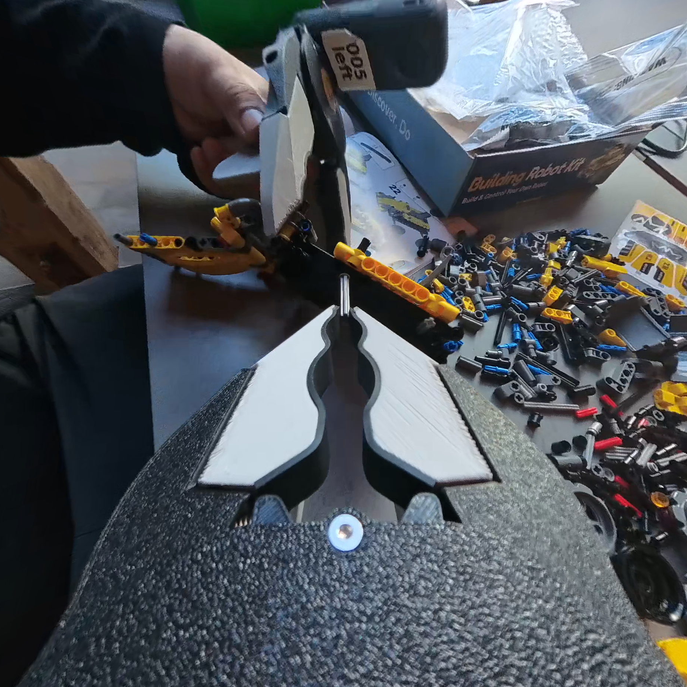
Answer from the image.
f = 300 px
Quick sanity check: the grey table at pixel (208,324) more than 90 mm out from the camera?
Yes.
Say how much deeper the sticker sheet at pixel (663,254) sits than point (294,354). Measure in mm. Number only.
188
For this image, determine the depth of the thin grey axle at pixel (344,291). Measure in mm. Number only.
145
